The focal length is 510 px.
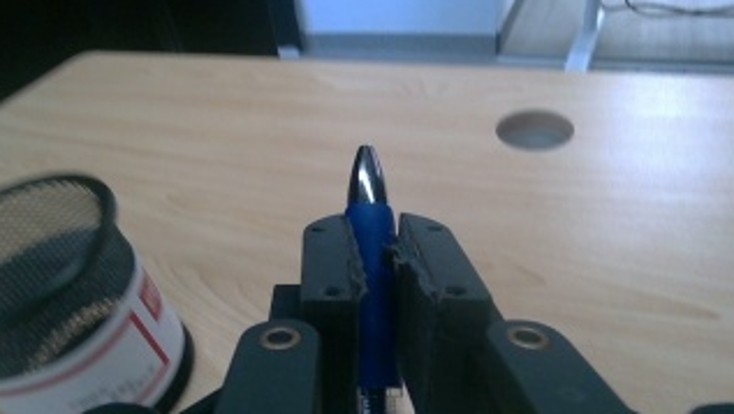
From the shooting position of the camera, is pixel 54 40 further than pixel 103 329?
Yes

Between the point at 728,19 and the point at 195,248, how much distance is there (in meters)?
1.975

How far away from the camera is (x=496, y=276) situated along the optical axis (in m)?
0.262

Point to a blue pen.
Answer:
(369, 255)

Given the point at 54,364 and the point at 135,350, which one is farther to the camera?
the point at 135,350

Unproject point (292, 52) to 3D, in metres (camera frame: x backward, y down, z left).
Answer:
(-1.988, -0.609, 0.295)

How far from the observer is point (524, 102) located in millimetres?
381

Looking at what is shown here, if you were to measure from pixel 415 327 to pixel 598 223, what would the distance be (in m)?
0.232

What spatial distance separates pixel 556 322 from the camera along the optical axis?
237 millimetres

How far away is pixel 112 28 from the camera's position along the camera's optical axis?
4.593 ft

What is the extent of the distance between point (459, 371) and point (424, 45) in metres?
1.895

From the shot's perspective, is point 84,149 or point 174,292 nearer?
point 174,292

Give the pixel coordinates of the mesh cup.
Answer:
(26, 292)

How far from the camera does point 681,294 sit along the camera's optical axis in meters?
0.240

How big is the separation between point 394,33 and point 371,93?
1559 millimetres

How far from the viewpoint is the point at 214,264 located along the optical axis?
0.973 ft

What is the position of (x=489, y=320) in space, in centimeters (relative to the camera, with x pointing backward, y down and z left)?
(-7.4, 1.7, -1.8)

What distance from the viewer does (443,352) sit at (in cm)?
7.3

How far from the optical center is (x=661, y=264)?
0.254m
